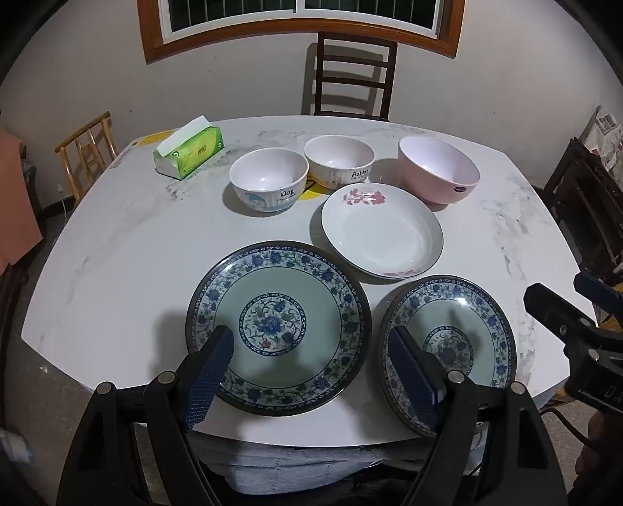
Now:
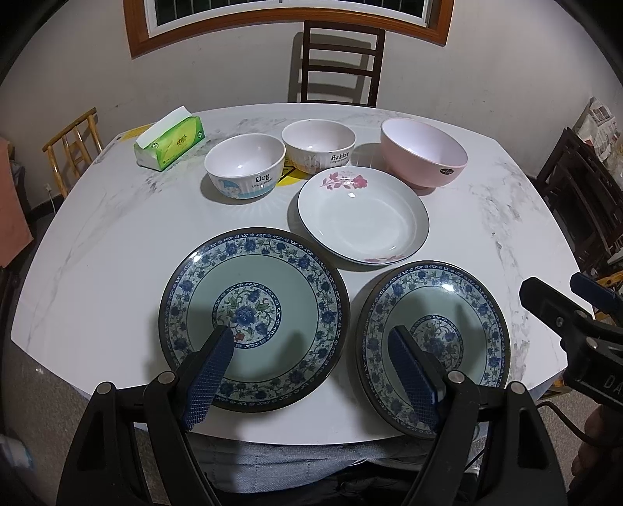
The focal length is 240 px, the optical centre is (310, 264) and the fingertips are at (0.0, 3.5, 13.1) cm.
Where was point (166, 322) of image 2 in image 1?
[193, 329]
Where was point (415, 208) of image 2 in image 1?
[430, 224]
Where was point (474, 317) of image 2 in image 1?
[483, 327]
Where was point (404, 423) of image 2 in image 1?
[419, 425]
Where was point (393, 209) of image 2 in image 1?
[410, 225]
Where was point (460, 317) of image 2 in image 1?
[470, 327]
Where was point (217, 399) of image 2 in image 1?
[244, 404]
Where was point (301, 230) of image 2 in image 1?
[325, 244]
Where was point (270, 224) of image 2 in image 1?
[294, 237]
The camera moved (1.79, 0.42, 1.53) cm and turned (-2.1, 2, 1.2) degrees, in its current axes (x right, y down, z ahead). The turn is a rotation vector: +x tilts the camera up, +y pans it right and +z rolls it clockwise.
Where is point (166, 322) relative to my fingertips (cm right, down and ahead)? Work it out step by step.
In image 1: (193, 329)
Lens distortion: too large to triangulate
Estimated depth ≈ 21.2 cm
Right of the camera ≈ -15.0 cm
Down from the camera ≈ 6.0 cm
Offset = (right, down, depth) − fingertips = (-15.0, 6.0, 21.2) − (0.0, 3.5, 13.1) = (-15.0, 2.5, 8.1) cm
Between the fingers? no
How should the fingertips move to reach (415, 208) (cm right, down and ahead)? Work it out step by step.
In image 1: (430, 224)
Lens distortion: too large to triangulate
Estimated depth ≈ 30.3 cm
Right of the camera ≈ 14.6 cm
Down from the camera ≈ -7.8 cm
Offset = (right, down, depth) − fingertips = (14.6, -7.8, 30.3) − (0.0, 3.5, 13.1) = (14.6, -11.3, 17.2) cm
Between the fingers? no
